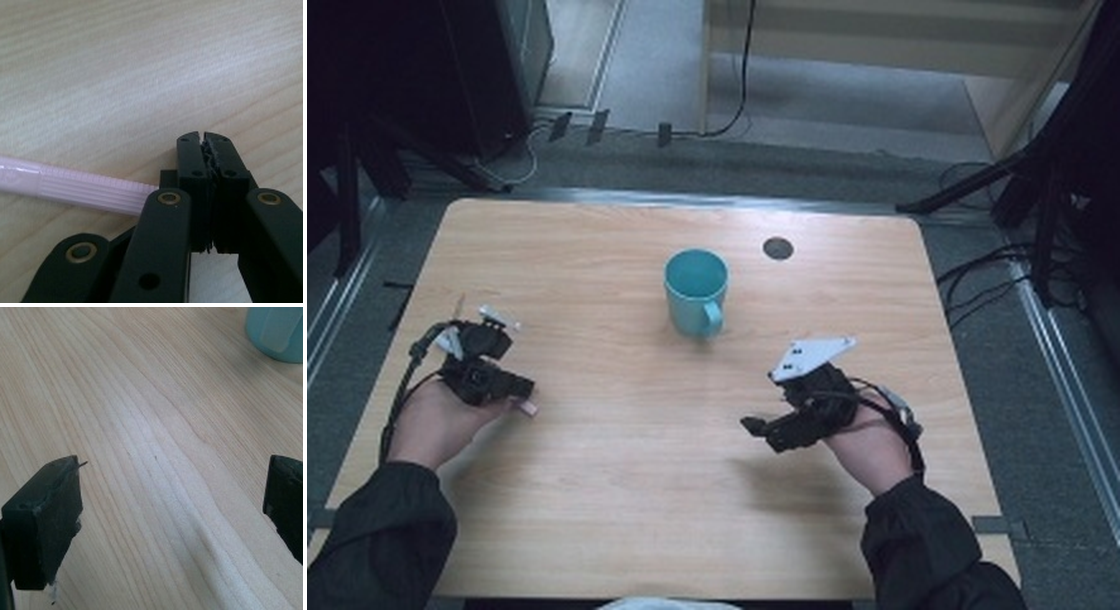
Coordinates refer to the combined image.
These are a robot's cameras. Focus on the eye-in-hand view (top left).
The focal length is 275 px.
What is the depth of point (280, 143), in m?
0.121
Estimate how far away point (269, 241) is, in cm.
6.0
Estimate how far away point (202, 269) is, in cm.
11.2
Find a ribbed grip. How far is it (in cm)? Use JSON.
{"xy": [63, 186], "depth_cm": 10.3}
